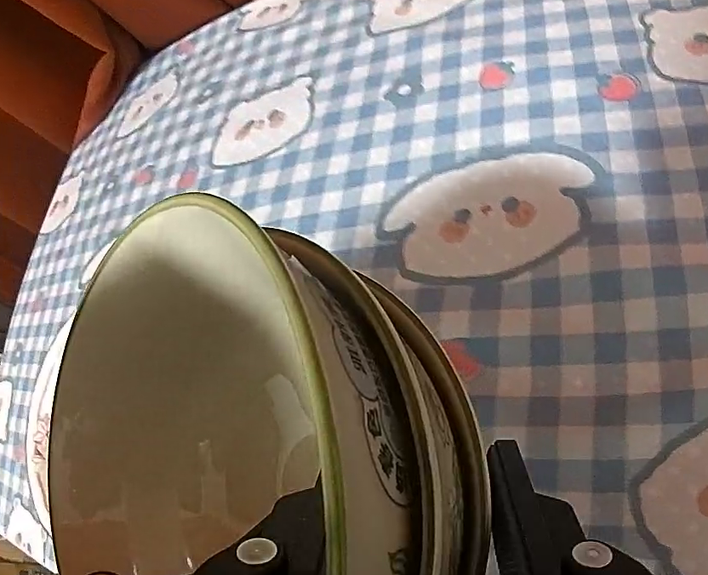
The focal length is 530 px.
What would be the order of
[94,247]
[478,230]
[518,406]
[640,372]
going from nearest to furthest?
1. [640,372]
2. [518,406]
3. [478,230]
4. [94,247]

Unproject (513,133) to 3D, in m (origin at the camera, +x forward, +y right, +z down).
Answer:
(0.277, 0.088, -0.088)

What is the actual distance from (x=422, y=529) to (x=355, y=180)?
26.5cm

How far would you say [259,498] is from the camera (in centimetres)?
14.3

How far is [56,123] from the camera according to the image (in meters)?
0.647

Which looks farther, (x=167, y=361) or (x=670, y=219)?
(x=670, y=219)

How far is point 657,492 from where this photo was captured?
0.173 meters

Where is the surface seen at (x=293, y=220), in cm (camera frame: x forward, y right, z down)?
(33.4, -3.9, -4.3)

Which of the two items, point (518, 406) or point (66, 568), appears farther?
point (518, 406)

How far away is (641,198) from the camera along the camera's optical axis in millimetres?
225

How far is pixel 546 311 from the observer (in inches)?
8.98

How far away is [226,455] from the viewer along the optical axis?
0.476 ft

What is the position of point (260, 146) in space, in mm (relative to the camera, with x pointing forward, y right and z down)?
(386, -72, -107)

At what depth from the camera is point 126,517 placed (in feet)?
0.451

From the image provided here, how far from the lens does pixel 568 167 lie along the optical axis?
251 mm

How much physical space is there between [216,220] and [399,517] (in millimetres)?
66

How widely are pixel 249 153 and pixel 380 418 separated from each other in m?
0.343

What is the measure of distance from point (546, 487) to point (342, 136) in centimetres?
25.3

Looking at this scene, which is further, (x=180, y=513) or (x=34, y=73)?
(x=34, y=73)

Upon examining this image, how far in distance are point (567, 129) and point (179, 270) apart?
223 mm

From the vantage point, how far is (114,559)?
0.131m

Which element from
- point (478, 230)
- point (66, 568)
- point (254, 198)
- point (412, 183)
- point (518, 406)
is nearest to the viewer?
point (66, 568)

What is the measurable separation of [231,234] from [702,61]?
283 millimetres
